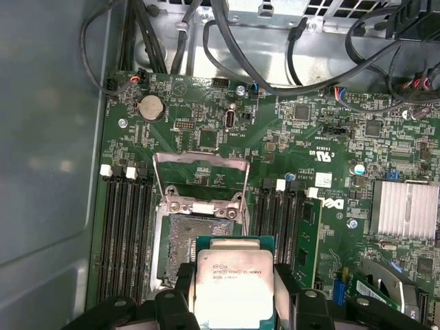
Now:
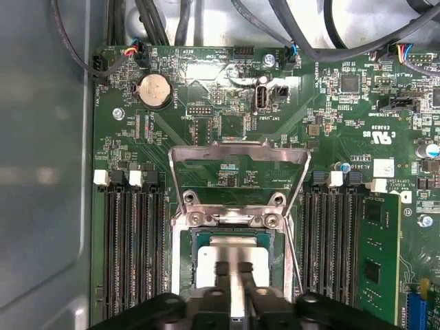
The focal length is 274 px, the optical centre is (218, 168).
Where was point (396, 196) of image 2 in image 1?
[319, 201]
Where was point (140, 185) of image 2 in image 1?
[134, 178]
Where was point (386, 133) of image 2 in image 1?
[327, 153]
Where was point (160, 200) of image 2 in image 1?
[148, 191]
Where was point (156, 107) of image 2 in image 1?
[151, 120]
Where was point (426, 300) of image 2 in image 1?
[344, 283]
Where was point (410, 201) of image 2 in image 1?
[341, 207]
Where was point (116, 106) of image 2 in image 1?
[121, 117]
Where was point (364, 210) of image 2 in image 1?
[302, 211]
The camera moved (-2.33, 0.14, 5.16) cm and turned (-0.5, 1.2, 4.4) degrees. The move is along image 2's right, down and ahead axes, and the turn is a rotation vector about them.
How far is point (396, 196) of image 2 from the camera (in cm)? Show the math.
Same point in image 1: (319, 201)
Lens distortion: small
With the camera's turn undone = (319, 201) rotated by (0.5, -1.2, -4.4) degrees = (315, 191)
Shift in x = 315 − 396 = -81 px
Pixels from centre = 315 − 218 = 97 px
Depth = (focal length × move right − pixels from centre × move ahead) / shift = (274 × (-2.33) − 97 × 5.16) / (-81) = (-638.42 − 500.52) / (-81) = -1138.94 / (-81) = 14.1 cm
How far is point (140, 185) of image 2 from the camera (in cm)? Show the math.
Same point in image 1: (134, 178)
Lens distortion: small
With the camera's turn undone = (134, 178) rotated by (0.5, -1.2, -4.4) degrees = (129, 182)
Shift in x = 129 − 140 = -11 px
Pixels from centre = 129 − 218 = -89 px
Depth = (focal length × move right − pixels from centre × move ahead) / shift = (274 × (-2.33) − (-89) × 5.16) / (-11) = (-638.42 − (-459.24)) / (-11) = -179.18 / (-11) = 16.3 cm
